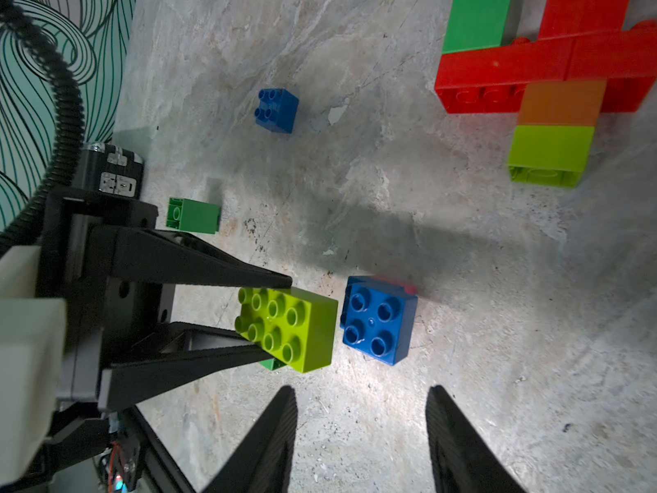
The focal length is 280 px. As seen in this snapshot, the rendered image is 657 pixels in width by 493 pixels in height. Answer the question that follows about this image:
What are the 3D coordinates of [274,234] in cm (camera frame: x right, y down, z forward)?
(-5.1, -1.1, 27.7)

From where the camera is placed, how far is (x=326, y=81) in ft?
0.833

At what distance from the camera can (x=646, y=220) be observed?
121mm

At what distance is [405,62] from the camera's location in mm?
207

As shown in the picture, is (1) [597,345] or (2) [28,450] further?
(1) [597,345]

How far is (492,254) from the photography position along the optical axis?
161mm

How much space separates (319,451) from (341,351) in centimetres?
7.8

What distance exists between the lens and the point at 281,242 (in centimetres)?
27.0

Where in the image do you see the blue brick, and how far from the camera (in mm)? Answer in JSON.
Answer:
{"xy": [378, 321], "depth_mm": 149}

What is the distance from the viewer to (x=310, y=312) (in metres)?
0.135

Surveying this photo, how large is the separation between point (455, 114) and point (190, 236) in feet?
0.597

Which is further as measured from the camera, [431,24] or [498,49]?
[431,24]

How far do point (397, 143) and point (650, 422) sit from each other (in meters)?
0.200

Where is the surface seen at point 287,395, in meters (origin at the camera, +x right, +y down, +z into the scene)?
(-0.013, 0.044, 0.091)

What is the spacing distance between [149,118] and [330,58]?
1.209ft

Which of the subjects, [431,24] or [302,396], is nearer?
[431,24]

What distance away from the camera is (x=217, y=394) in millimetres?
308

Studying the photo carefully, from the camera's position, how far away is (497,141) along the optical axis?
0.164 m
